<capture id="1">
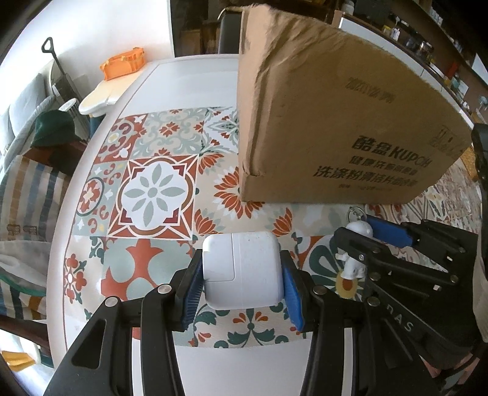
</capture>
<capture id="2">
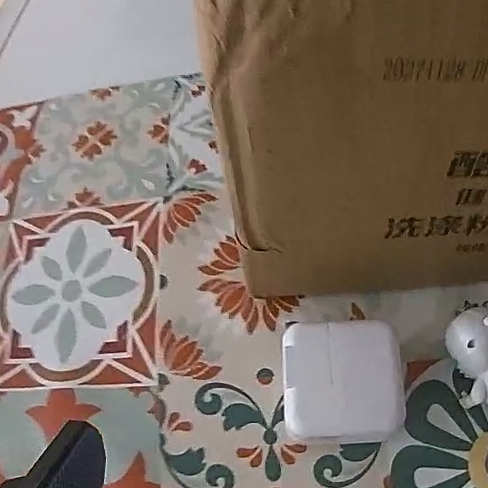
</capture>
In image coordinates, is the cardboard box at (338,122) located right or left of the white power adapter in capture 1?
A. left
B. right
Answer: B
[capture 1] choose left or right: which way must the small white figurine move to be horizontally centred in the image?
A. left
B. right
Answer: A
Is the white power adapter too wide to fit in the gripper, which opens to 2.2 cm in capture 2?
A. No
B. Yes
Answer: B
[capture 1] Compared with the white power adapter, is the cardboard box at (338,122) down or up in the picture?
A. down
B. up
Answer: B
